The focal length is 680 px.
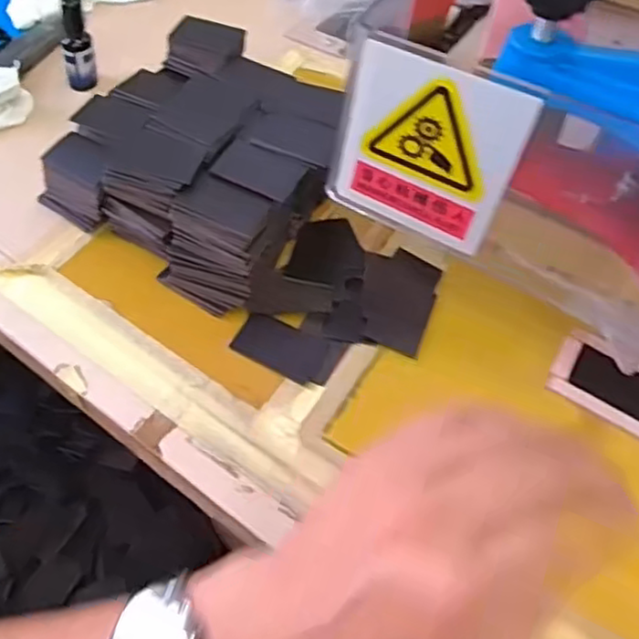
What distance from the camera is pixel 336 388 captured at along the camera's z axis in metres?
0.429

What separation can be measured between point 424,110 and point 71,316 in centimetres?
26.1

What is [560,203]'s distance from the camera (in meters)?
0.374

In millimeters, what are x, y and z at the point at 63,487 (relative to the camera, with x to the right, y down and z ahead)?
(-239, 153, 629)

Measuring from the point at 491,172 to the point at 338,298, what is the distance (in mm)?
164

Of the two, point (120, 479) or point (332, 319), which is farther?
point (120, 479)

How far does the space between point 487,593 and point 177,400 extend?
0.212m

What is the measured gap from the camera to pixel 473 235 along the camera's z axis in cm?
35.5

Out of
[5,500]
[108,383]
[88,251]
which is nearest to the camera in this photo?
[108,383]

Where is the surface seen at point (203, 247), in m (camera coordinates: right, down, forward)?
(-0.075, -0.047, 0.424)

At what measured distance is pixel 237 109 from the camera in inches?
17.89

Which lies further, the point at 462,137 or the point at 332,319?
the point at 332,319

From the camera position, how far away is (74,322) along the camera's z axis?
1.416 ft

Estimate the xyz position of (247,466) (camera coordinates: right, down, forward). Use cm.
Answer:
(-4.3, 8.0, 40.0)

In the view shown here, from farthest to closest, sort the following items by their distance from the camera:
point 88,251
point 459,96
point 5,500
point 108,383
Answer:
point 5,500, point 88,251, point 108,383, point 459,96

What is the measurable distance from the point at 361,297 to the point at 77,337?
18.9cm

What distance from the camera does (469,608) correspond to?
25.9 centimetres

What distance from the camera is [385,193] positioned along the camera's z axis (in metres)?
0.365

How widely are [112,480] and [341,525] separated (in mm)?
412

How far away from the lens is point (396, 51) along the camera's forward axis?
0.300m

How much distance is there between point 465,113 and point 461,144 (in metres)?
0.016

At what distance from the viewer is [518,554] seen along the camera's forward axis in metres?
0.271

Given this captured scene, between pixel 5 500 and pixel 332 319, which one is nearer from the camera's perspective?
pixel 332 319
